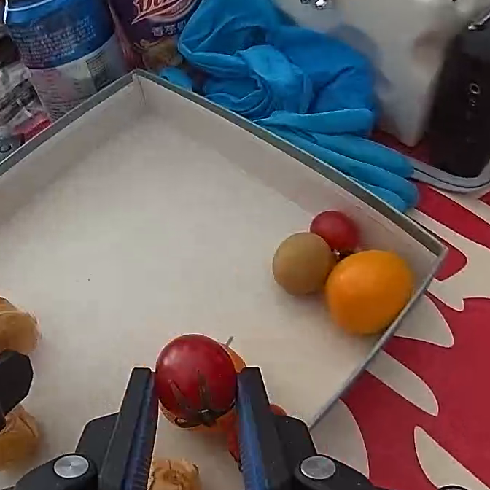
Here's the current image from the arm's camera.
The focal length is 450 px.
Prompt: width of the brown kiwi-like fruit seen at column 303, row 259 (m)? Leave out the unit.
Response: 0.024

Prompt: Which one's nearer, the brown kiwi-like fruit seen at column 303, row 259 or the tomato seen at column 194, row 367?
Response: tomato

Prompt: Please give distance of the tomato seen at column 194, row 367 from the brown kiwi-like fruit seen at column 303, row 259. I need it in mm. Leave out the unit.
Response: 85

